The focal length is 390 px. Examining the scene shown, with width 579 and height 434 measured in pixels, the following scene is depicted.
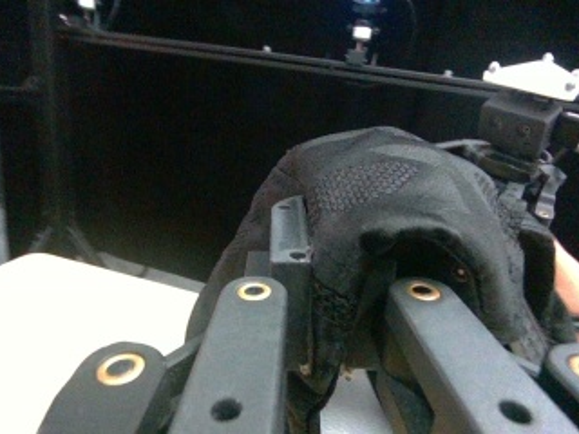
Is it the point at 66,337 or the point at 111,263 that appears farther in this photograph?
the point at 111,263

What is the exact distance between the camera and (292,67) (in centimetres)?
116.0

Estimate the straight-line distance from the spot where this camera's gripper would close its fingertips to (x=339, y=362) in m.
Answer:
0.039

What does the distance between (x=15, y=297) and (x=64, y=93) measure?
3.480ft

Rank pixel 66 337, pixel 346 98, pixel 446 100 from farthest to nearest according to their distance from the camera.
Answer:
pixel 346 98 → pixel 446 100 → pixel 66 337

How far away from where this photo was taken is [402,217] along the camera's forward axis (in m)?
0.076

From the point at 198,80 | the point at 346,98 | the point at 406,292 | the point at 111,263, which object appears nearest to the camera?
the point at 406,292

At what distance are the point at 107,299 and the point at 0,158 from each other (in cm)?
110.6

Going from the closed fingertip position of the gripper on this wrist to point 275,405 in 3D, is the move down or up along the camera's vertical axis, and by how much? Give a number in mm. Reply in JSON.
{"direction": "down", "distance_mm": 17}

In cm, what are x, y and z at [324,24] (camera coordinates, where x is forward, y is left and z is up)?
(116.6, -10.4, 57.2)

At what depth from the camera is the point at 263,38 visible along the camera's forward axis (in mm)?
1225

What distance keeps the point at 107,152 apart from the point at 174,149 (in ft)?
0.917

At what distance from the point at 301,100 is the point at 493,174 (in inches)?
41.46

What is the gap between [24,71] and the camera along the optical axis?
130.4 cm

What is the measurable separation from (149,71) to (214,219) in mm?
565

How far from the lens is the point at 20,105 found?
128.9 centimetres

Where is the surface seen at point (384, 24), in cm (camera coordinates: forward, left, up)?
(112.2, -26.9, 54.9)

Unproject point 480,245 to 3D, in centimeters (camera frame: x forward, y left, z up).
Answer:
(7.6, -3.6, -0.5)

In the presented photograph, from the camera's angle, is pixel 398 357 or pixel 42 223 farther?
pixel 42 223

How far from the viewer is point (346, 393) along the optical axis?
16.83 inches

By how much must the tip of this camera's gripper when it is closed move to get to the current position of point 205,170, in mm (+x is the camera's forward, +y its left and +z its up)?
(1293, 310, 173)

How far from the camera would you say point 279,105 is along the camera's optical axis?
1278mm

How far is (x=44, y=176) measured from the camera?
137.6cm

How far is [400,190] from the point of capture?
0.081 m

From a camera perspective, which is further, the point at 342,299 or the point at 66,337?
the point at 66,337

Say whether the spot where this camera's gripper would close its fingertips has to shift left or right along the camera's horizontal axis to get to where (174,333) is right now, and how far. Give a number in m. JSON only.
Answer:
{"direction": "left", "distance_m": 0.149}

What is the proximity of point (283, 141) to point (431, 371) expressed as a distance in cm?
128.5
